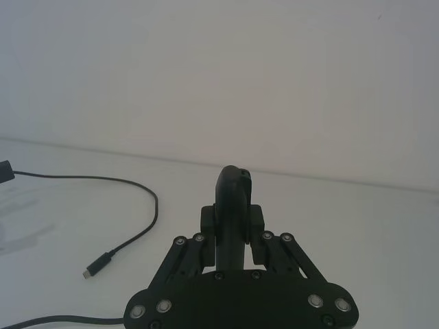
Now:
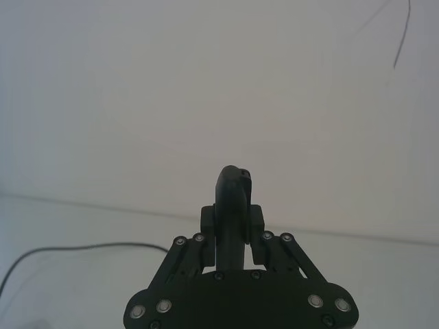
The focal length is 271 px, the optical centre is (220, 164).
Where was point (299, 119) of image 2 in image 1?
[287, 53]
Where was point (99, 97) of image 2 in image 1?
[70, 20]
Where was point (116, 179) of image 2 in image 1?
[92, 116]
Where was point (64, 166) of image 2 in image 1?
[34, 101]
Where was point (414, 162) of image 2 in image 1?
[398, 104]
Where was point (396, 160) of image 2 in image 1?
[381, 101]
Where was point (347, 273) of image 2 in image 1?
[323, 207]
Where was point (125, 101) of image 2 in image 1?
[100, 26]
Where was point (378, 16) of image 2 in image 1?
out of view
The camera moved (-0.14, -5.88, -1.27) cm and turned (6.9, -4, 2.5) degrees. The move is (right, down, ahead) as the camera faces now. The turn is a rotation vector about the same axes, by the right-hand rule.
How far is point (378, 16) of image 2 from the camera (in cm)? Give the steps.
Same point in image 1: out of view, so can't triangulate
Estimated depth ≈ 40.2 cm
